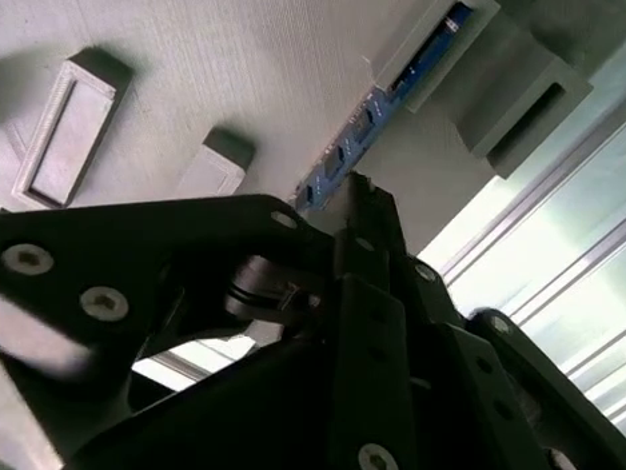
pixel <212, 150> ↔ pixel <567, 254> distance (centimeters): 14
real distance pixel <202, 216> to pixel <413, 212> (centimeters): 11
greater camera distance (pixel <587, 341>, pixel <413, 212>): pixel <587, 341>
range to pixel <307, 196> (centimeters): 18
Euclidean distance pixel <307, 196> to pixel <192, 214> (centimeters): 7
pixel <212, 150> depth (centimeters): 17
